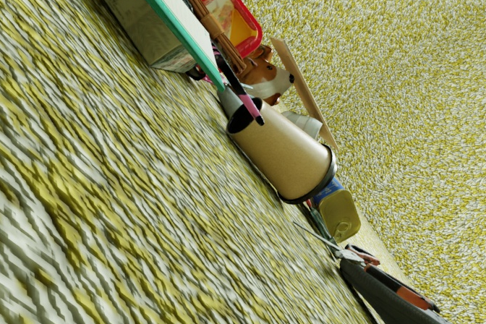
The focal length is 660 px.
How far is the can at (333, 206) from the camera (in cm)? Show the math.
Opposite edges: (325, 187), (354, 235)
Physical span across the view ≈ 8.9 cm
Apparent span = √((354 − 325)² + (235 − 187)²) = 56 px
Distance from the camera = focal length × physical span / apparent span = 660 × 8.9 / 56 = 104.9 cm
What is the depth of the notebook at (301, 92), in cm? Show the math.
Opposite edges: (276, 38), (333, 148)
Physical span across the view ≈ 21.8 cm
Apparent span = √((333 − 276)² + (148 − 38)²) = 124 px
Distance from the camera = focal length × physical span / apparent span = 660 × 21.8 / 124 = 116.0 cm
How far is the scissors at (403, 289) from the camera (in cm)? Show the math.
Opposite edges: (293, 221), (432, 309)
Physical span across the view ≈ 21.2 cm
Apparent span = √((432 − 293)² + (309 − 221)²) = 165 px
Distance from the camera = focal length × physical span / apparent span = 660 × 21.2 / 165 = 84.8 cm
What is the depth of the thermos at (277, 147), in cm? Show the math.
Opposite edges: (225, 91), (313, 196)
Physical span across the view ≈ 17.4 cm
Apparent span = √((313 − 225)² + (196 − 91)²) = 137 px
Distance from the camera = focal length × physical span / apparent span = 660 × 17.4 / 137 = 83.8 cm
